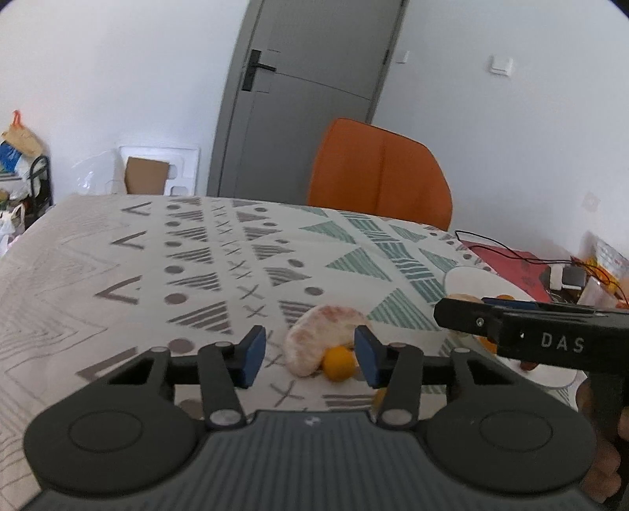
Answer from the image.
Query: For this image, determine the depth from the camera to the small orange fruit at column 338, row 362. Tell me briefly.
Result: I'd estimate 19.6 cm.
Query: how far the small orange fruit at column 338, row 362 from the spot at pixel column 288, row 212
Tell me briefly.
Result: About 27.8 cm, straight-line.
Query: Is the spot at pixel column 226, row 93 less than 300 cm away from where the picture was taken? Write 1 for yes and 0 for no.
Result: 1
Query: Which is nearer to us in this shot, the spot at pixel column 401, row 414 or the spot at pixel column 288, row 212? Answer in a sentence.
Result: The closer one is the spot at pixel column 401, row 414.
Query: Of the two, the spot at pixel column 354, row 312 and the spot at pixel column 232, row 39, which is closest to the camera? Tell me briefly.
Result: It's the spot at pixel column 354, row 312.
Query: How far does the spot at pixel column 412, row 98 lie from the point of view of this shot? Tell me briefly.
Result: It's about 128.3 cm away.
